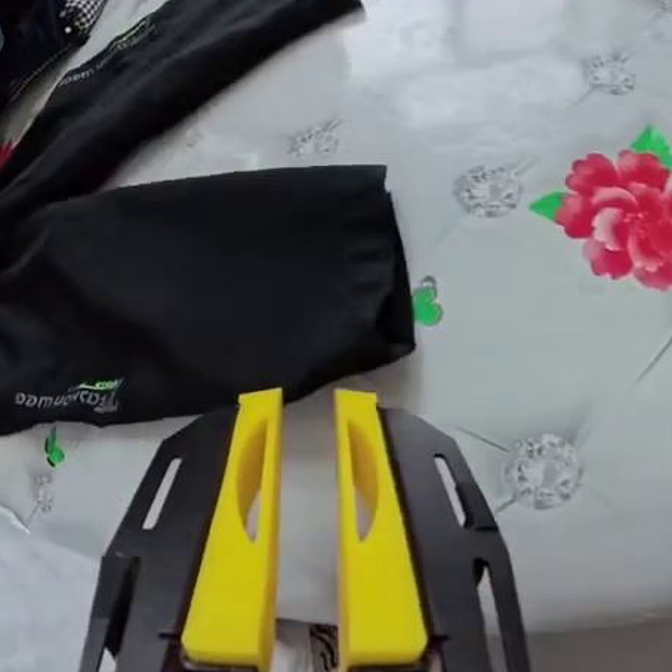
(1) Quick one: depth of point (x=71, y=450)? Measure in cm.
Solution: 31.9 centimetres
(2) How much is the distance from point (x=641, y=242) to point (x=342, y=37)? Measure in cm.
Solution: 26.5 centimetres
(3) Give the depth of point (x=133, y=379) relative to the camera. Measure in cm.
Solution: 28.4 centimetres
(4) Tell me the distance from the camera to point (x=281, y=311). Measure in cm.
Solution: 24.8 centimetres
(5) Does point (x=385, y=150) fall at a range of less than 20 centimetres from the camera?
Solution: nope
(6) Which of point (x=239, y=339) or point (x=342, y=37) is the shorter distance from the camera?
Solution: point (x=239, y=339)
(7) From the camera, how far is point (x=641, y=242)? Measure in cm.
Solution: 19.2 centimetres
(8) Point (x=71, y=450) to point (x=133, y=379), how far? Measure in cm.
Solution: 12.0 centimetres
